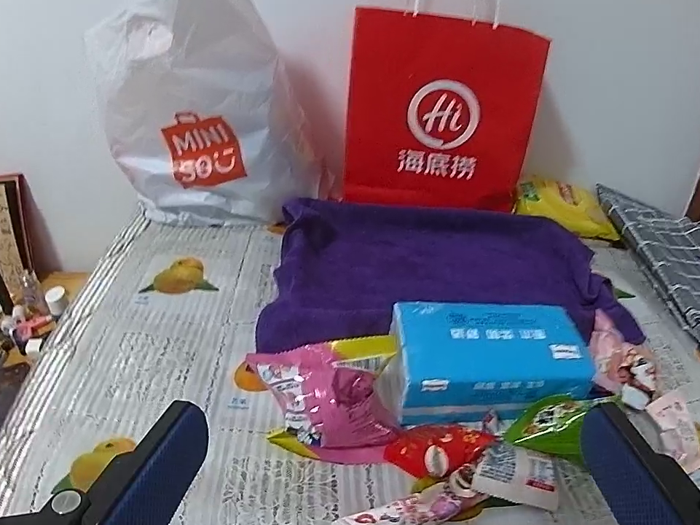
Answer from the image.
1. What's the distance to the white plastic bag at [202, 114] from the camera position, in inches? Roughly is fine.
Estimated at 17 in.
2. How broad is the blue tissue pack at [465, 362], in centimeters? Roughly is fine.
Maybe 9 cm.
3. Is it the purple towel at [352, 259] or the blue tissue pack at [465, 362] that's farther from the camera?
The purple towel sits farther back.
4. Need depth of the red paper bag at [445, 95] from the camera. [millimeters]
Depth: 491 mm.
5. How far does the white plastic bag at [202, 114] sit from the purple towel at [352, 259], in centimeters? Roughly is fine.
approx 23 cm
